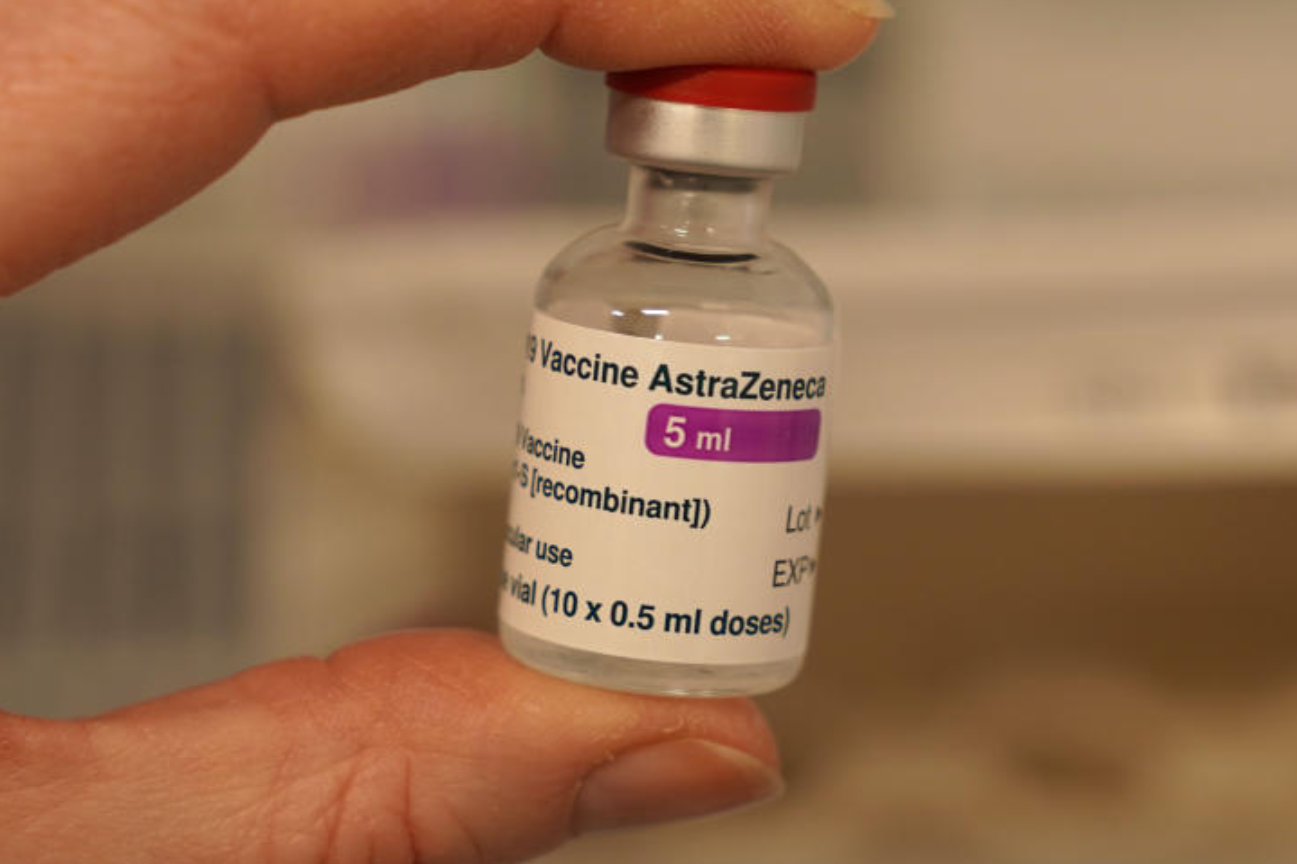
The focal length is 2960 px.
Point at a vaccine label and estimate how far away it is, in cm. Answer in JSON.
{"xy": [668, 498], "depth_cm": 20.1}
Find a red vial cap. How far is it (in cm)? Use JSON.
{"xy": [720, 87], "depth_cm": 20.5}
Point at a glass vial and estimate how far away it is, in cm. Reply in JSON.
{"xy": [677, 406], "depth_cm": 20.0}
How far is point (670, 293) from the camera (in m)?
0.214
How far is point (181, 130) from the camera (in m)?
0.184
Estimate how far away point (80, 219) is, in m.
0.183
